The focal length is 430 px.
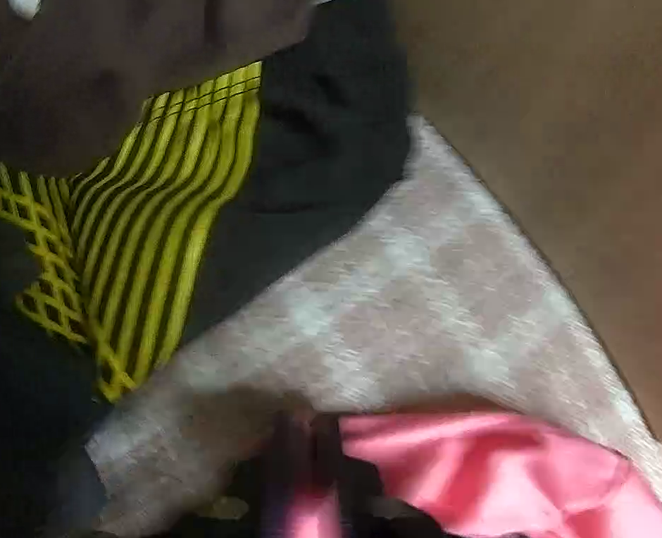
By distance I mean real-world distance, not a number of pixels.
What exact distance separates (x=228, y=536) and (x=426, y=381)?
0.305 feet

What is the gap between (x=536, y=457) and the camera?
0.131 metres

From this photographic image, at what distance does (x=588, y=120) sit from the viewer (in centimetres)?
11.8

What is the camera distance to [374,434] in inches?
5.23

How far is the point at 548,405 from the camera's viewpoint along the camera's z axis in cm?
14.3

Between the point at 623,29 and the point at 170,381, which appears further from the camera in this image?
the point at 170,381

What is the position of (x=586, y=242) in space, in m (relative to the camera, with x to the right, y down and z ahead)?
(0.094, -0.011, 0.139)

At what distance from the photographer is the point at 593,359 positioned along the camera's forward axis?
5.77 inches

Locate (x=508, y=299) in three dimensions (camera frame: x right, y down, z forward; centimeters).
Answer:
(6.8, 1.1, 15.7)

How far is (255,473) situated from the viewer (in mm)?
96

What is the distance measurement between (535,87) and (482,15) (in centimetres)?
3.2

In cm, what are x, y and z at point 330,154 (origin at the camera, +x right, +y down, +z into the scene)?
(0.0, -4.2, 15.8)

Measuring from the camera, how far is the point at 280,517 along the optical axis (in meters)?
0.080

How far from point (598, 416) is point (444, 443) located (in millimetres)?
69

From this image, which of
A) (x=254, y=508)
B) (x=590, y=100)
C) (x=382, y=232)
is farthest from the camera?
(x=382, y=232)

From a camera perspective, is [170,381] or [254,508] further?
[170,381]

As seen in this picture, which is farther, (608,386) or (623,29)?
(608,386)

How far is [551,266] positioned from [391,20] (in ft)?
0.394

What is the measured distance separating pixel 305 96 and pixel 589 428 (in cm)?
16.9

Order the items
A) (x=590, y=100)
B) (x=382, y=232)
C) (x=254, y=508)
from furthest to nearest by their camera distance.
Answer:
1. (x=382, y=232)
2. (x=590, y=100)
3. (x=254, y=508)

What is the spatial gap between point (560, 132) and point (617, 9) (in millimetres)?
50

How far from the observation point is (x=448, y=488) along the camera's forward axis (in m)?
0.130

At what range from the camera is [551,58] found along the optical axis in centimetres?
11.8
